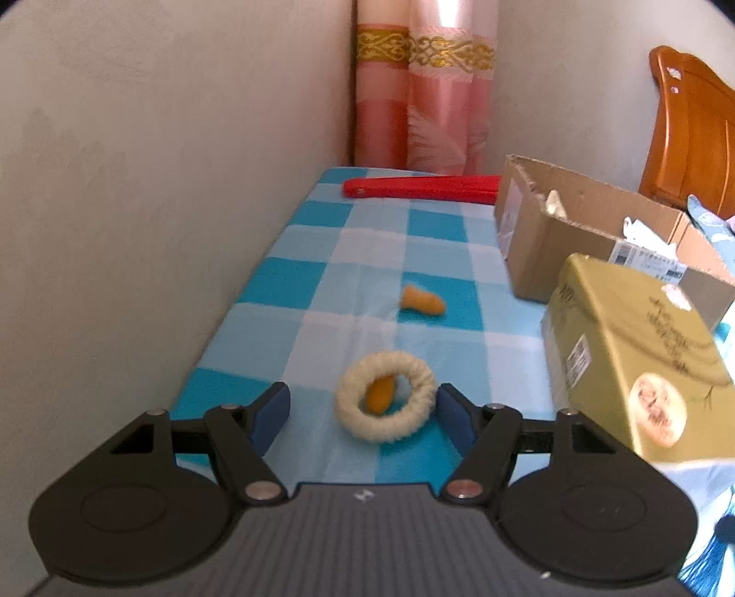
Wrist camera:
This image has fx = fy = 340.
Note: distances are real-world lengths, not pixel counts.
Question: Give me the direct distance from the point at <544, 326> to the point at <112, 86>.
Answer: 25.4 cm

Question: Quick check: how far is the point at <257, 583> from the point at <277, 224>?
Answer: 28.0 cm

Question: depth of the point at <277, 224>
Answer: 28.5 cm

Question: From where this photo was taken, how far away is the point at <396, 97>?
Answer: 46.5 cm

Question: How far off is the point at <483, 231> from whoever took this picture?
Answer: 30.3 cm

